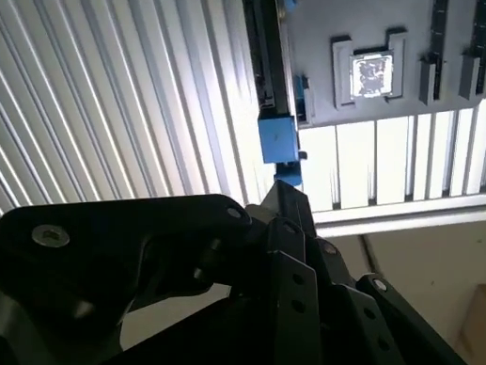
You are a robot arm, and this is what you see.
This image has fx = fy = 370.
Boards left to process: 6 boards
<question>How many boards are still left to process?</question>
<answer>There are 6 boards left to process.</answer>
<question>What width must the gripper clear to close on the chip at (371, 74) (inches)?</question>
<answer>1.3 inches.</answer>
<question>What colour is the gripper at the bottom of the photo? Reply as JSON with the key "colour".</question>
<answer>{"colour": "black"}</answer>
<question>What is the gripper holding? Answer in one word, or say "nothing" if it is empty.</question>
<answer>Nothing</answer>
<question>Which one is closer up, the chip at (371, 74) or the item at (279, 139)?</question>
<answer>The item at (279, 139).</answer>
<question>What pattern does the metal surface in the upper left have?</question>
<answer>Parallel ridges or stripes</answer>
